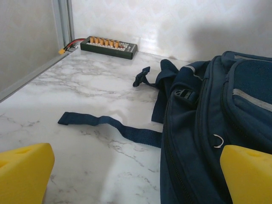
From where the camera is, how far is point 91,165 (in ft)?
0.65

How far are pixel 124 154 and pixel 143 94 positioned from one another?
14.0 cm

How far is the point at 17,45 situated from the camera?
35.2cm

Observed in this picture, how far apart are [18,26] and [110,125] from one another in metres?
0.30

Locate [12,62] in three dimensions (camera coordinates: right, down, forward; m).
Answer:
(-0.259, -0.080, 0.346)

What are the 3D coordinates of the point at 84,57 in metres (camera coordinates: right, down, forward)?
(-0.130, -0.111, 0.417)

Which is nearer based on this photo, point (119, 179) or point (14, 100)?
point (119, 179)

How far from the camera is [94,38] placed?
1.500 feet

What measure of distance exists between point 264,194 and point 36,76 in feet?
1.27

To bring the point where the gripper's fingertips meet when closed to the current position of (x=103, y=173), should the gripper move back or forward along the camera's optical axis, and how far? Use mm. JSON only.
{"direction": "forward", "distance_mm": 97}

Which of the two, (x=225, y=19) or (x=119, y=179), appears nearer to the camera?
(x=119, y=179)

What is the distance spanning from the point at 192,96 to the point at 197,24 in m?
0.27

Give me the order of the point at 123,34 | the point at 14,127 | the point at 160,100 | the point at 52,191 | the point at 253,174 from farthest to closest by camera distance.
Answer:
1. the point at 123,34
2. the point at 160,100
3. the point at 14,127
4. the point at 52,191
5. the point at 253,174

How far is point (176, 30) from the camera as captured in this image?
43.5 centimetres

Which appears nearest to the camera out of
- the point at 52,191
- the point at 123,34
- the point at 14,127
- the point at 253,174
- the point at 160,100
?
the point at 253,174

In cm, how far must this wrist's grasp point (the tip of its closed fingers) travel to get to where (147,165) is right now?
12.4

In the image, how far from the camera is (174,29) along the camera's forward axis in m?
0.43

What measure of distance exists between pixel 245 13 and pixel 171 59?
0.20 metres

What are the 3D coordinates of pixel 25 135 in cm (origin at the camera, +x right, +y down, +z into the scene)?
(-14.6, 4.6, 21.8)

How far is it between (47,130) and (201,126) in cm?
20.0

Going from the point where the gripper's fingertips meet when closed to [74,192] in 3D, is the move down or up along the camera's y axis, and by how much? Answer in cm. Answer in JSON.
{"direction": "down", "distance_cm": 6.6}

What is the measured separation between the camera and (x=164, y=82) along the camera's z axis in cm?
31.5

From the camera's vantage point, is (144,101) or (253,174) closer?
(253,174)

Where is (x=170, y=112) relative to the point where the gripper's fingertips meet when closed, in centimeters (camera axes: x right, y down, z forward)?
(4.3, -1.6, 11.1)

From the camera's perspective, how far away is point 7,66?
0.34 metres

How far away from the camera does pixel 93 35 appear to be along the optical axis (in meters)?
0.50

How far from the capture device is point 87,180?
0.604 feet
